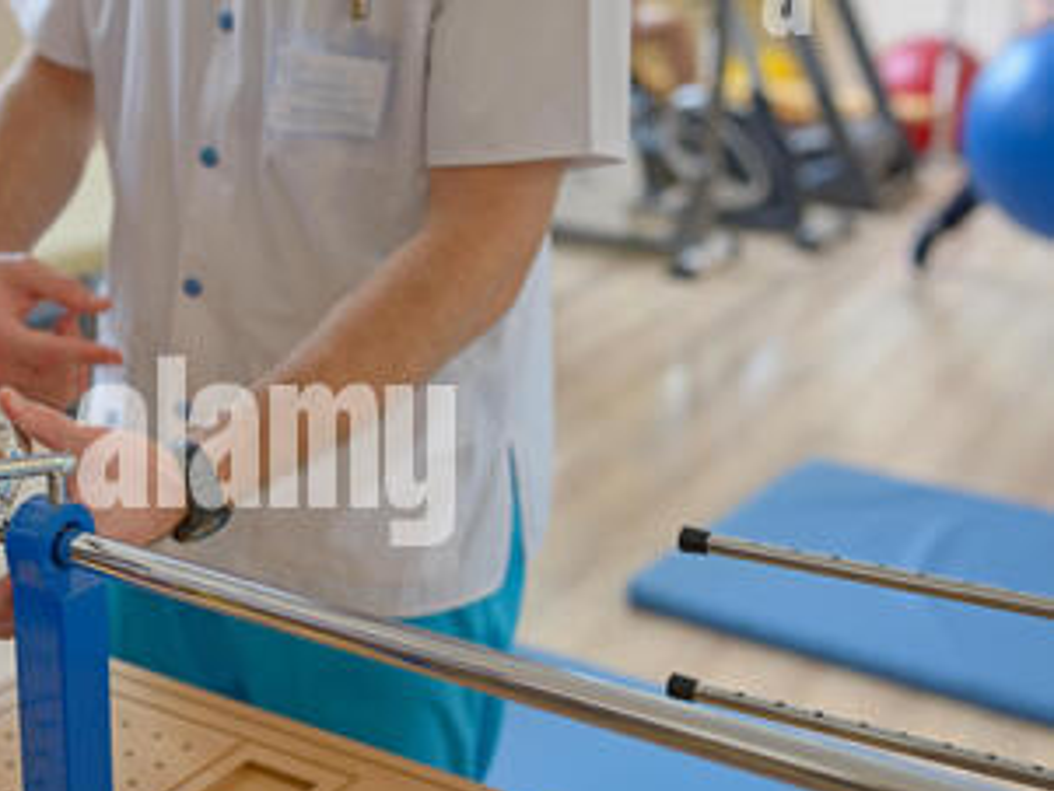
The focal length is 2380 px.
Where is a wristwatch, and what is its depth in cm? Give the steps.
Pixel: (201, 498)
Edges: (194, 442), (201, 540)
Size in pixels = √((201 - 194)² + (540 - 442)²) = 98 px
Physical size ≈ 6.0 cm
Distance from the camera = focal length · physical size / size in pixels = 2380 · 6.0 / 98 = 145.7 cm
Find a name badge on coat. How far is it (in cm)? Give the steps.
Pixel: (327, 92)
Edges: (271, 92), (386, 96)
Size in pixels = √((386 - 271)² + (96 - 92)²) = 115 px
Physical size ≈ 7.8 cm
Distance from the camera = focal length · physical size / size in pixels = 2380 · 7.8 / 115 = 161.4 cm
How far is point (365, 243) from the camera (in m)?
1.661
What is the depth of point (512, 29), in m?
1.519
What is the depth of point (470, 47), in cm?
153.3
